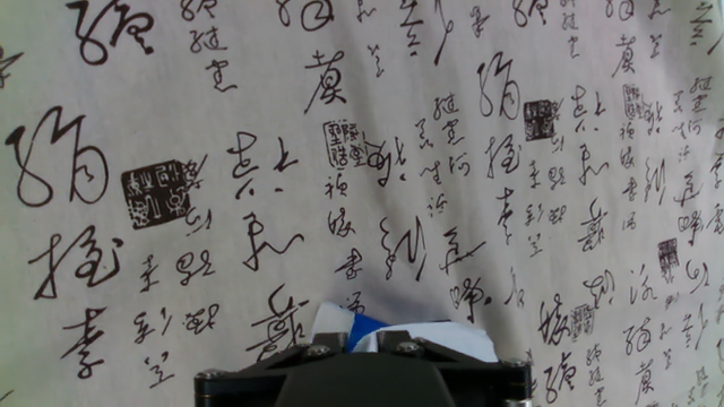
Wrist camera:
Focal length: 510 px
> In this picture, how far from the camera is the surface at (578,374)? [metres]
0.448 m, roughly.
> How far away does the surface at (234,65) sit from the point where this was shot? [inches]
The surface at (234,65) sits about 11.2 in away.
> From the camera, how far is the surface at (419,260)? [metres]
The camera is 0.353 m from the surface at (419,260).
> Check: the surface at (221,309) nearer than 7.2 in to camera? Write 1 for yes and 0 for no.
0
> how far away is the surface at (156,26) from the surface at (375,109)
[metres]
They're about 0.135 m apart.
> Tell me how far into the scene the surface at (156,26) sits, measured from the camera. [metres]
The camera is 0.267 m from the surface at (156,26).
